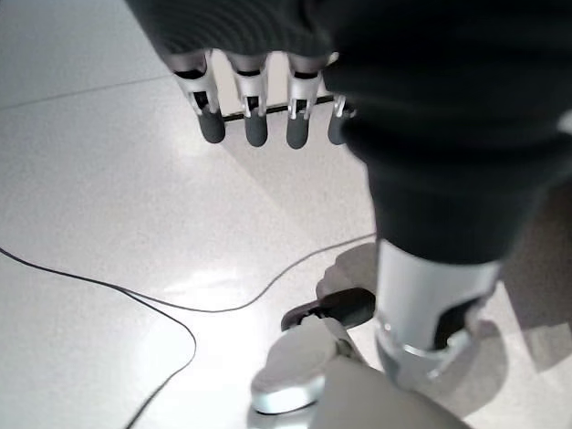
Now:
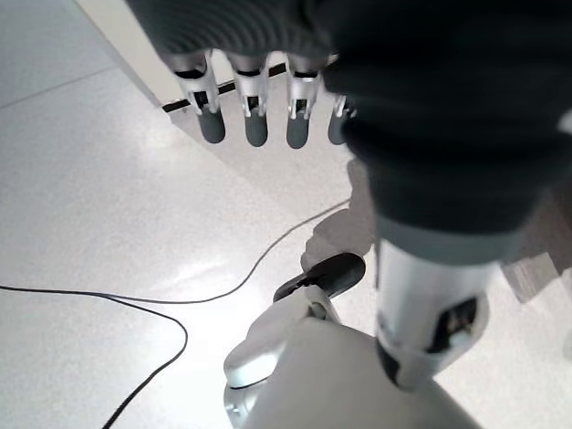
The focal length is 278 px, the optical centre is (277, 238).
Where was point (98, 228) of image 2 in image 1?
[127, 223]
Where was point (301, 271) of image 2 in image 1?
[314, 299]
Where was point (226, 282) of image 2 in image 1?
[238, 297]
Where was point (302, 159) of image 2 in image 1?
[330, 188]
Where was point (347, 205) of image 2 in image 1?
[368, 240]
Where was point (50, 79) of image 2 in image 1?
[108, 78]
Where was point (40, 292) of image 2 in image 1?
[62, 274]
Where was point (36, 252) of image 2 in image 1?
[66, 236]
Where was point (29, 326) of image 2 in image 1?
[45, 305]
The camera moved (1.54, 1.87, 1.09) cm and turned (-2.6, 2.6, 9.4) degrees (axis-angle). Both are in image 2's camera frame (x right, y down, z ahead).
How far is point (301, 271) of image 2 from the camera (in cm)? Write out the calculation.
Match in image 1: (314, 299)
Lens distortion: small
With the camera's turn undone = (314, 299) rotated by (2.6, -2.6, -9.4) degrees = (309, 280)
Shift in y = 280 - 271 = 9 px, too small to triangulate
Depth ≈ 58.1 cm
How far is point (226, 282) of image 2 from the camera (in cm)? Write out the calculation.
Match in image 1: (238, 297)
Lens distortion: small
With the camera's turn undone = (238, 297) rotated by (2.6, -2.6, -9.4) degrees = (235, 291)
Shift in x = 235 - 226 = 9 px, too small to triangulate
Depth ≈ 58.8 cm
